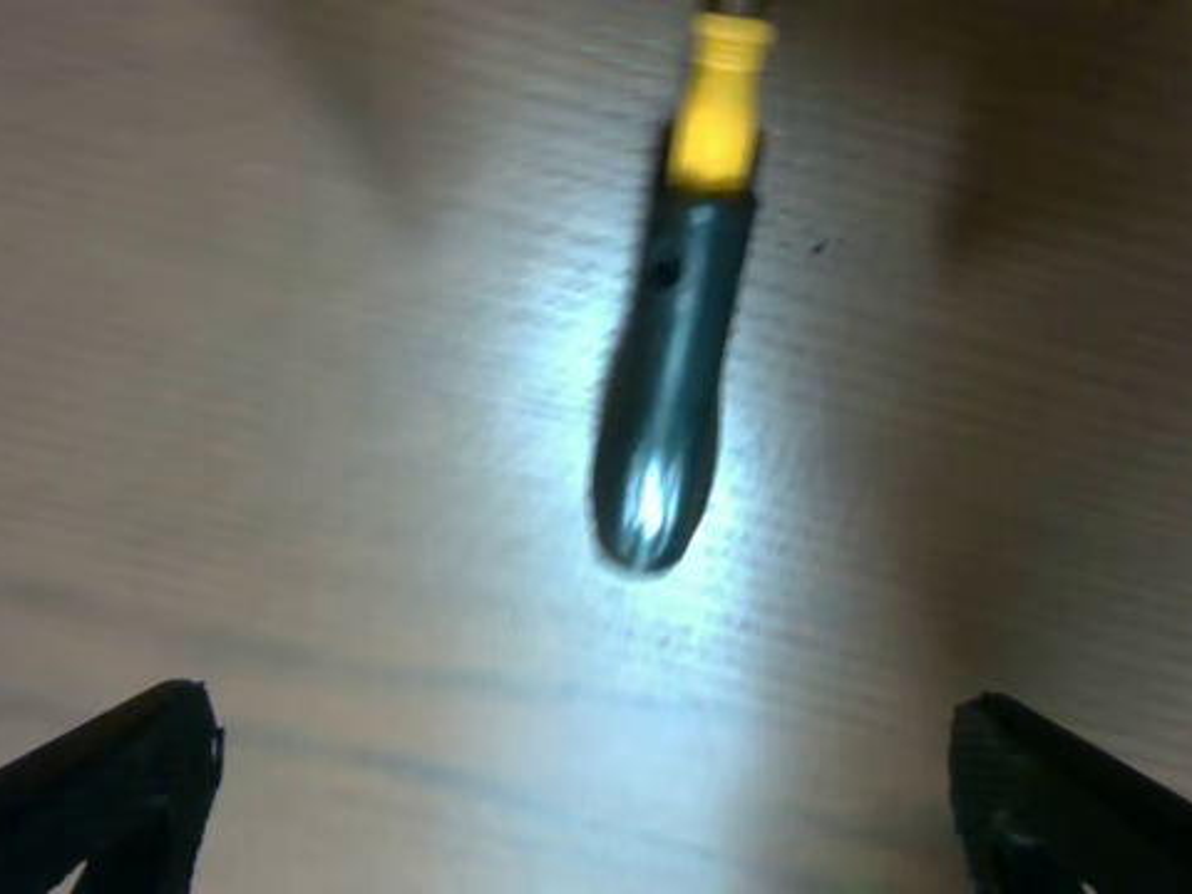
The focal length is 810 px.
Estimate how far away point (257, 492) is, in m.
0.179
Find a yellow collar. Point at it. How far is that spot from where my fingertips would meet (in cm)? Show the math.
Where the fingertips would meet: pixel (578, 733), depth ≈ 9.5 cm
Yellow collar: pixel (718, 125), depth ≈ 11.9 cm
Ahead = object depth - fingertip depth = 11.9 - 9.5 = 2.4 cm
Right of the fingertips ≈ 2.0 cm
Down from the fingertips ≈ -8.1 cm
Straight-line distance = √(ahead² + right² + down²) = √(2.4² + 2.0² + (-8.1)²) = 8.7 cm
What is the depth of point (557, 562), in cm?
18.3
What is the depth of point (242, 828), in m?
0.257
